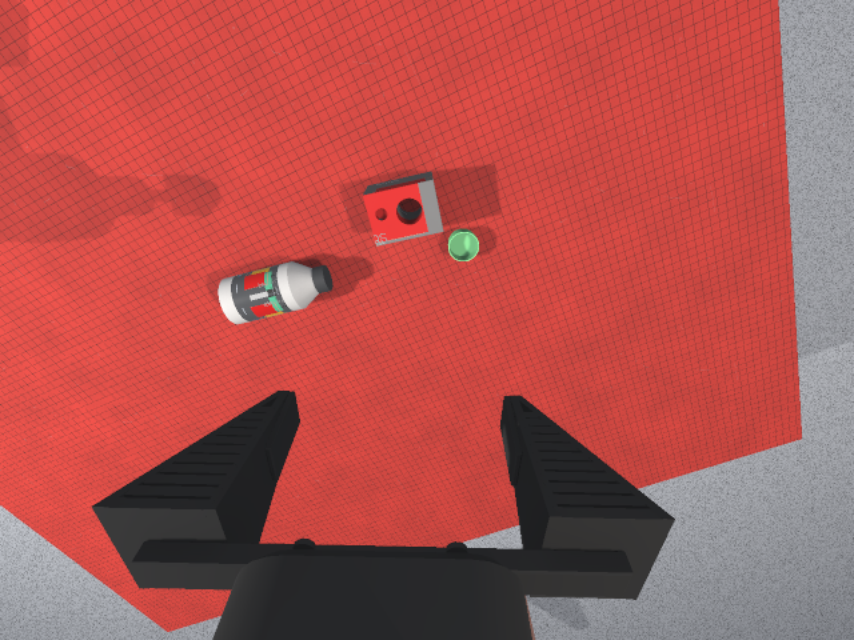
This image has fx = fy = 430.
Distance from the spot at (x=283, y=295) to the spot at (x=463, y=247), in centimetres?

Around 20.9 cm

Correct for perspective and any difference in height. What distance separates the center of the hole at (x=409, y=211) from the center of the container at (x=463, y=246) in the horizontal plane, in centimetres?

Around 7.7 cm

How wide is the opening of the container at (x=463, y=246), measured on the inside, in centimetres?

Around 3.2 cm

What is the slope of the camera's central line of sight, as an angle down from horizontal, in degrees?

Around 63 deg

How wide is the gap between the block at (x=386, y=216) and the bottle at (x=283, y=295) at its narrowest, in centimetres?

Around 7.0 cm

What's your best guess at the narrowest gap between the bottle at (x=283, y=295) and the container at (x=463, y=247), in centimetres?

Around 14.0 cm

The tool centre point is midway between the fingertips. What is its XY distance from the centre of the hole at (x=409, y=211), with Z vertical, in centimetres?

Around 0.3 cm

